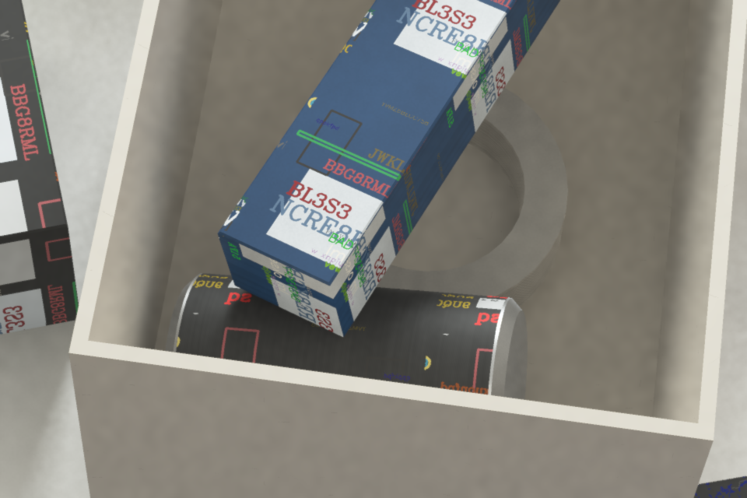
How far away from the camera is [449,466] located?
85.5 cm

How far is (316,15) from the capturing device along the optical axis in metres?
1.08

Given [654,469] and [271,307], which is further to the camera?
[271,307]

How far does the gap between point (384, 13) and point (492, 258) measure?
0.11 metres

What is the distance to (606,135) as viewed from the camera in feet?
3.48

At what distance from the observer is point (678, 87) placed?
107.3cm

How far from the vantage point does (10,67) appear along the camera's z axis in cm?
98.3

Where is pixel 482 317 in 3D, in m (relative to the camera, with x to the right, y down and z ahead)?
(0.038, 0.024, 0.929)

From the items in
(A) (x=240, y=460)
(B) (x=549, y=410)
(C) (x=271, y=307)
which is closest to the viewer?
(B) (x=549, y=410)

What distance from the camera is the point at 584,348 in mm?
1014

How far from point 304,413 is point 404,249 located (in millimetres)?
207

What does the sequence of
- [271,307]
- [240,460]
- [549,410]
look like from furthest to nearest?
1. [271,307]
2. [240,460]
3. [549,410]

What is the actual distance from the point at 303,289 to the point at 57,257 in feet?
0.36

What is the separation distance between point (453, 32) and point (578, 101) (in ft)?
0.46

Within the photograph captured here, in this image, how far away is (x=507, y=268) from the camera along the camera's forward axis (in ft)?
3.29

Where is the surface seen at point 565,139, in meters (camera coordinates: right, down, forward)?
(0.076, -0.044, 1.059)

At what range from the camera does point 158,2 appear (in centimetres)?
88.4

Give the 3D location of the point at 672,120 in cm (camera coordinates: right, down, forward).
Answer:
(12.0, -5.2, 106.5)

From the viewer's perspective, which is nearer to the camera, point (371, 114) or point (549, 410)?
point (549, 410)

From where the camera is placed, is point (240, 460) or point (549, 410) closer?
point (549, 410)

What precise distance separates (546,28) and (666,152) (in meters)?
0.07

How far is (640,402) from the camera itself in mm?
1004

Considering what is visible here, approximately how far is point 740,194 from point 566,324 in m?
0.09
